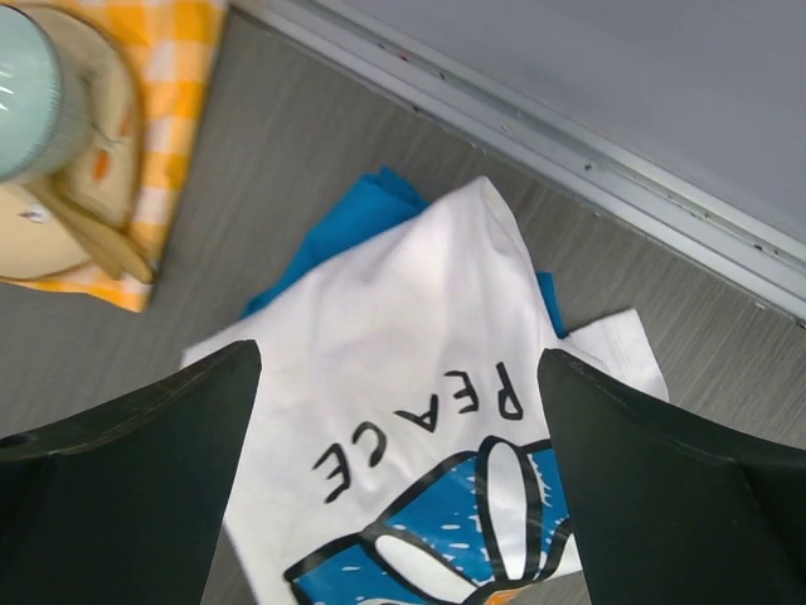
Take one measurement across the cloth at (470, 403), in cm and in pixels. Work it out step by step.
Real size ≈ 27.3 cm
Edge pixels: (227, 525), (638, 319)
Size in pixels = √((638 − 227)² + (525 − 319)²) = 460 px
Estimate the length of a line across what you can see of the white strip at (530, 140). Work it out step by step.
Real size ≈ 3.5 cm
Edge pixels: (519, 162), (547, 110)
Size in pixels = √((547 − 519)² + (162 − 110)²) = 59 px
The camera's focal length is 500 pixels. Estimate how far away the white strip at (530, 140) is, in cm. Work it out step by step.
Distance = focal length × real size ÷ size in pixels = 500 × 3.5 ÷ 59 = 29.7 cm
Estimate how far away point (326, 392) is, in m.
0.272
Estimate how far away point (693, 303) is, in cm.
29.8
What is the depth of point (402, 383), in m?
0.268
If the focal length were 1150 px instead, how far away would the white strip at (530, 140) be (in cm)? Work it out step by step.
Distance = focal length × real size ÷ size in pixels = 1150 × 3.5 ÷ 59 = 68.2 cm
